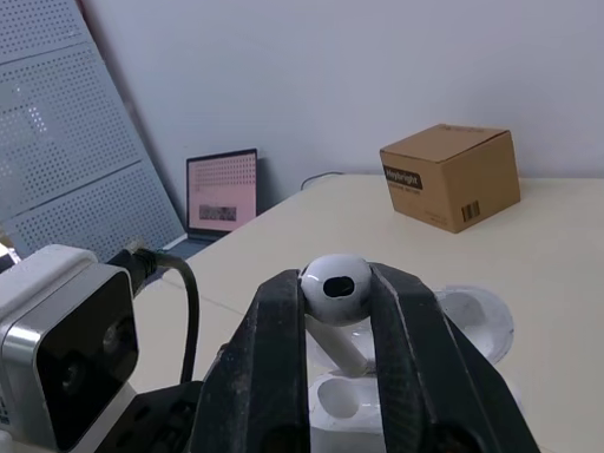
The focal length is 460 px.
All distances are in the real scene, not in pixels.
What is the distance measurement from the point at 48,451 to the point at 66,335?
35 mm

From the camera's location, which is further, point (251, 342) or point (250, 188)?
point (250, 188)

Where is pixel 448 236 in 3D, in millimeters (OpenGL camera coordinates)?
(183, -12, -575)

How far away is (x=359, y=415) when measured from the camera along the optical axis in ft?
0.385

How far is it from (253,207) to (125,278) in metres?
0.943

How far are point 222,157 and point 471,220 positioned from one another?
2.529ft

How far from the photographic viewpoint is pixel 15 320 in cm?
11.5

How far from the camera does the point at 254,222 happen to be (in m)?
0.840

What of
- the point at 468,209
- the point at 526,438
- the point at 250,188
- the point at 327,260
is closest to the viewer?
the point at 526,438

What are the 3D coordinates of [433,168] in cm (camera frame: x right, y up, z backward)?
(16.0, 7.1, -56.4)

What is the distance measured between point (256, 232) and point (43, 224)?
883 mm

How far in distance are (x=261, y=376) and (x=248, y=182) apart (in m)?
1.058

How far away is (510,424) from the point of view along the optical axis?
6.1 cm

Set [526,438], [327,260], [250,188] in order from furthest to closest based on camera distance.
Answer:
[250,188] → [327,260] → [526,438]

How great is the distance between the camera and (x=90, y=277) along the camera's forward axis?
138mm

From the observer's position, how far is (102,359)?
0.139 m

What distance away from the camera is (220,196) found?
3.929ft

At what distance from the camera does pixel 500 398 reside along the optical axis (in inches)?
2.48

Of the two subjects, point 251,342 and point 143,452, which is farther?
point 143,452

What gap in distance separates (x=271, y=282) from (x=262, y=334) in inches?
0.78

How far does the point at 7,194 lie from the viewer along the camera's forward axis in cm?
129.0

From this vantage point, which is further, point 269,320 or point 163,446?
point 163,446

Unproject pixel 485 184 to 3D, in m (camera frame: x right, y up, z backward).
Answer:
(0.226, 0.052, -0.569)
